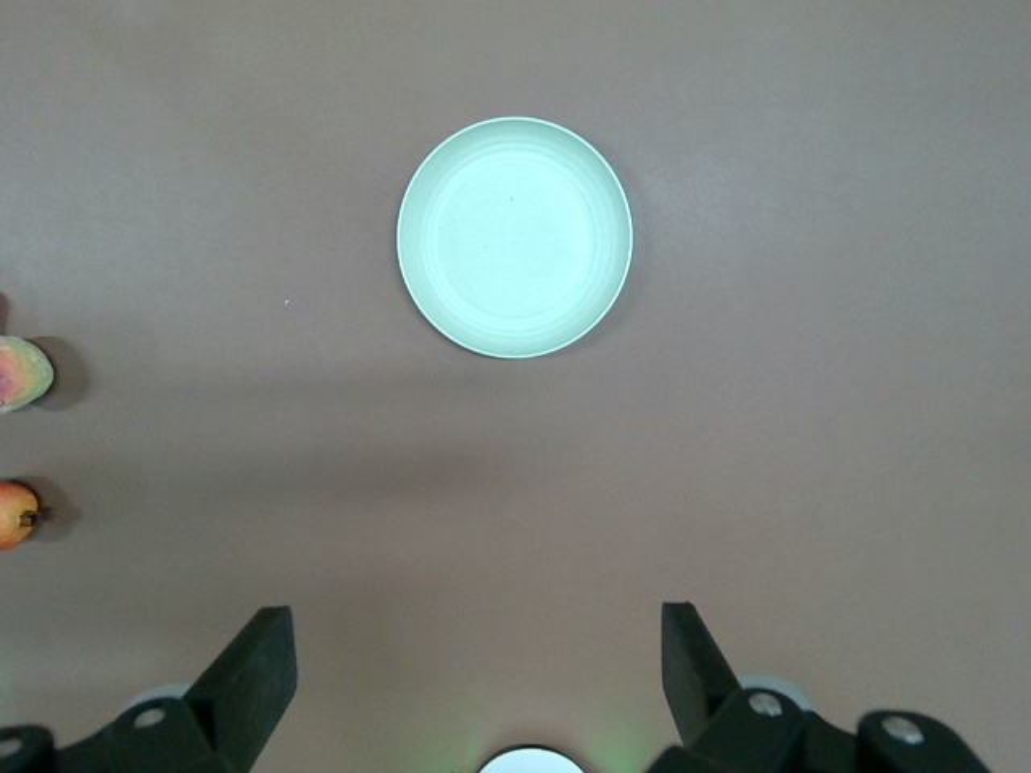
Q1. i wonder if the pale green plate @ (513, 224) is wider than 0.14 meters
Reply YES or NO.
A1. YES

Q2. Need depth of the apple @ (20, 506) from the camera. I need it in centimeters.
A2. 64.7 centimeters

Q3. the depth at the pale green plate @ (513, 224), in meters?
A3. 0.610 meters

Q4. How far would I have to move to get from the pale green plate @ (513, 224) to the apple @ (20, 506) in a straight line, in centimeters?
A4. 59.1 centimeters

